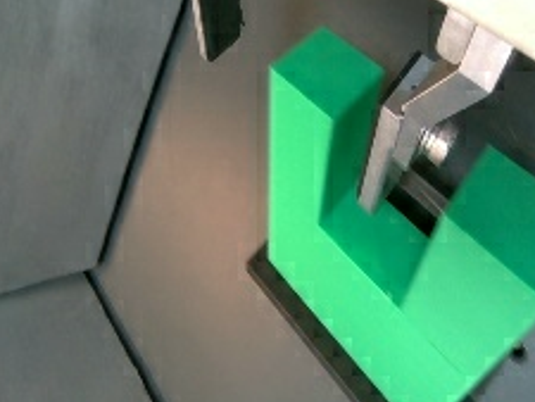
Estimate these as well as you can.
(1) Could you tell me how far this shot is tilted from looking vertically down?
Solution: Approx. 33°
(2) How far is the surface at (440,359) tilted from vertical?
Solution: Approx. 50°
